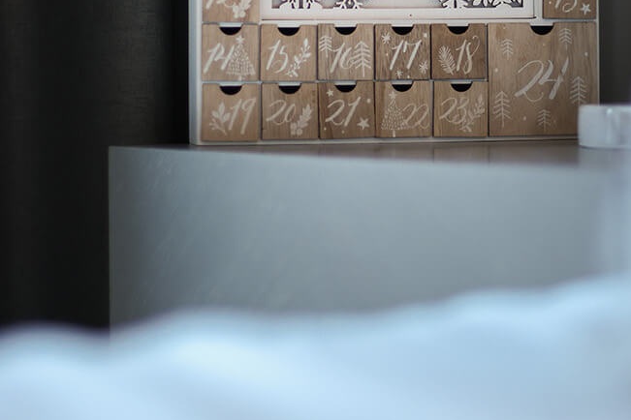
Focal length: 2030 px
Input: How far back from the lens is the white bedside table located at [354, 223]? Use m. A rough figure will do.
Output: Approx. 1.3 m.
